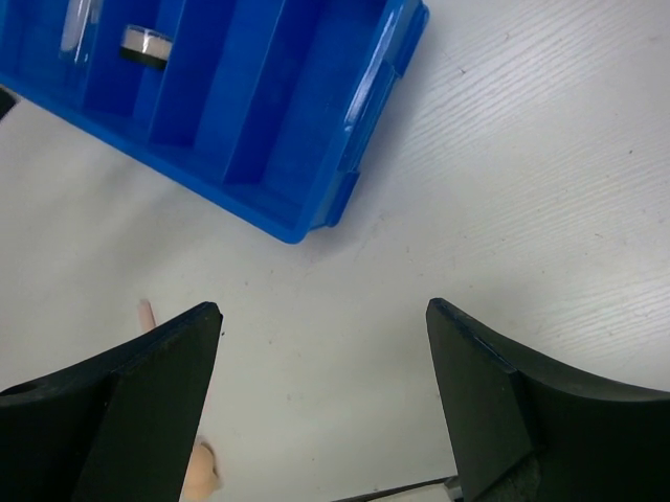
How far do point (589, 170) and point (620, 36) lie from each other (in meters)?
0.089

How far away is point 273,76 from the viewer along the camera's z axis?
1.047 feet

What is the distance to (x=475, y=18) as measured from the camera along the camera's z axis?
30.2 cm

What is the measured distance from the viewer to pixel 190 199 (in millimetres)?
417

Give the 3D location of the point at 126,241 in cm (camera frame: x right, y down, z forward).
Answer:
(-23.4, -1.4, 45.6)

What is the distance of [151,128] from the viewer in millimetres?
345

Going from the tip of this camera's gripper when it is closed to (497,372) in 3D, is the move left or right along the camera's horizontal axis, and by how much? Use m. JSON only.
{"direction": "right", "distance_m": 0.038}

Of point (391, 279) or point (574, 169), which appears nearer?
point (574, 169)

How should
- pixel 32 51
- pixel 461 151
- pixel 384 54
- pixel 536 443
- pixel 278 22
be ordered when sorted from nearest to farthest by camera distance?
1. pixel 536 443
2. pixel 384 54
3. pixel 278 22
4. pixel 461 151
5. pixel 32 51

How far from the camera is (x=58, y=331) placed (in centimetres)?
52.1

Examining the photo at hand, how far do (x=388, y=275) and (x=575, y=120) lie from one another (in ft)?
0.595

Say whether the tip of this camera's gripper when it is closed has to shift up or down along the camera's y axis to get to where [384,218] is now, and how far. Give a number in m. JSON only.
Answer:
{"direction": "up", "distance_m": 0.050}

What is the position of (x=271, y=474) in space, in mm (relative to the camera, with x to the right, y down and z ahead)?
(-70, 236, 439)

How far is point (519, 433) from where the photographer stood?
74 millimetres

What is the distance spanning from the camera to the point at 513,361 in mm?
87

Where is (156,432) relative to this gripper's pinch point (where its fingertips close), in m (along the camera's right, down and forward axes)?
(-0.038, 0.023, -0.051)

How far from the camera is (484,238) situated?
0.326 metres

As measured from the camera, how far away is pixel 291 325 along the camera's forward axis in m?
0.400

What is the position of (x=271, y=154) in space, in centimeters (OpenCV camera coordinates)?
(-5.8, -8.9, 37.0)

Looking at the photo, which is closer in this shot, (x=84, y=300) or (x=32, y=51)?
(x=32, y=51)

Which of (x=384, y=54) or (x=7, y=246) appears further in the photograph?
(x=7, y=246)

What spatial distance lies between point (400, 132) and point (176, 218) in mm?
244

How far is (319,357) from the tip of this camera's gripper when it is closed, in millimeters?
259

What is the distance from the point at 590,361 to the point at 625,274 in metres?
0.071

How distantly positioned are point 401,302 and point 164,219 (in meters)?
0.260

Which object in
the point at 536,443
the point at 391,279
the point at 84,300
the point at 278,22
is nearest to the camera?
the point at 536,443
